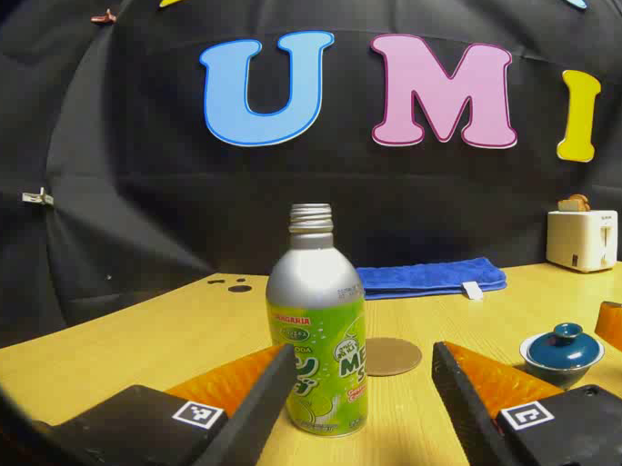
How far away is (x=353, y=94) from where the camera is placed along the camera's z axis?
50.0cm

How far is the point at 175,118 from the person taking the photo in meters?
0.549

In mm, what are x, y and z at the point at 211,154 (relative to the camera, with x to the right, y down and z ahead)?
(-215, -180, 568)

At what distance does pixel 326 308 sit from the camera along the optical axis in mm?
143

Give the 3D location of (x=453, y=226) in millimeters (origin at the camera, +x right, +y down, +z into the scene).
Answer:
(305, -12, 571)

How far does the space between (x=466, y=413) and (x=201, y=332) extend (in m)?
0.368

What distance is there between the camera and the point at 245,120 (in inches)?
20.99

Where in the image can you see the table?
(385,461)

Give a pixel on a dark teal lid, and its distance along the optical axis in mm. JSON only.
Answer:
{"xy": [564, 351], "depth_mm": 130}

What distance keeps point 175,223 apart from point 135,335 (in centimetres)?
35.6

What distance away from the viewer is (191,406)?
75 millimetres

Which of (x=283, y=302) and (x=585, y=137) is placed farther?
(x=585, y=137)

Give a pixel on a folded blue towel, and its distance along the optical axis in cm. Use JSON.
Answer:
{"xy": [433, 278], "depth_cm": 52.2}

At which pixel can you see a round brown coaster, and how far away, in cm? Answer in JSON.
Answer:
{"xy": [392, 357], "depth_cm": 27.4}

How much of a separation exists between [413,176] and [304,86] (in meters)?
0.302

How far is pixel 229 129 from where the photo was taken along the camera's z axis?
0.541 meters

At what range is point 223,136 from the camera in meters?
0.547

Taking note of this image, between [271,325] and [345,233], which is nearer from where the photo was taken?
[271,325]

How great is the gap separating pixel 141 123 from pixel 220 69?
0.776 feet

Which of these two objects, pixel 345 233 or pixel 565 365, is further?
pixel 345 233

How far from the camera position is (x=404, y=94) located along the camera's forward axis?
1.572 ft

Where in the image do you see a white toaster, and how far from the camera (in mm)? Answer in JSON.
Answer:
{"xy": [582, 239], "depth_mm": 430}

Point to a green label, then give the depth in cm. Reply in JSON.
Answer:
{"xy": [320, 334], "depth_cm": 14.3}
